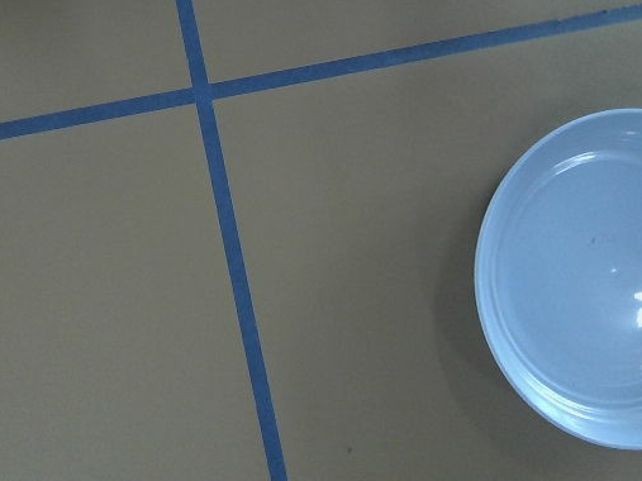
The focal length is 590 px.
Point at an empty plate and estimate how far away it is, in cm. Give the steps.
Position in the image: (590, 280)
Endpoints: (581, 117), (581, 438)
Span in pixels = 438 - 117 = 321 px
Real span ≈ 19.1 cm
Depth = focal length * real span / span in pixels = 590 * 19.1 / 321 = 35.1 cm
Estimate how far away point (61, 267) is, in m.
0.348
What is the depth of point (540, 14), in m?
0.376
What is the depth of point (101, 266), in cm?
35.0
